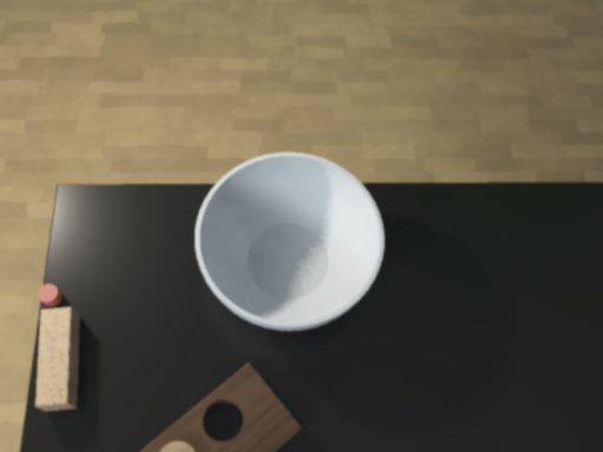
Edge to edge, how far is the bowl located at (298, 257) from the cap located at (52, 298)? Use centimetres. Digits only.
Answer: 13.4
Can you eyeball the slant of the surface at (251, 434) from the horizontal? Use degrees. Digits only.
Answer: 0
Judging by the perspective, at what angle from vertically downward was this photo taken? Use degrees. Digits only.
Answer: 24
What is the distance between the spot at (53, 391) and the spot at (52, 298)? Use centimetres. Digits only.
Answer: 8.5
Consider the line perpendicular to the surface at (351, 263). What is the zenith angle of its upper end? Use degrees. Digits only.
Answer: 45
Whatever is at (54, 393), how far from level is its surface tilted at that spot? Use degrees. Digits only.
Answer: 0
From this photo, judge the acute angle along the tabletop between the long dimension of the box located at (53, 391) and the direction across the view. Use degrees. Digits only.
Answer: 84
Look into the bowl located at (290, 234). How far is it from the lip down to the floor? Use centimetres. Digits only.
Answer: 6.2
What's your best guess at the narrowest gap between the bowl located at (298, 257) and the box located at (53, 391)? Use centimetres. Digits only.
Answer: 11.7
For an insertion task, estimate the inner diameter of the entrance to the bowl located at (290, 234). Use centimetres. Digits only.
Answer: 15.3
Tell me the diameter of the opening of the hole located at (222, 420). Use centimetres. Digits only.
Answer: 3.3
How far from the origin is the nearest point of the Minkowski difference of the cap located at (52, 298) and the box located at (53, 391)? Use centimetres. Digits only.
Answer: 1.1
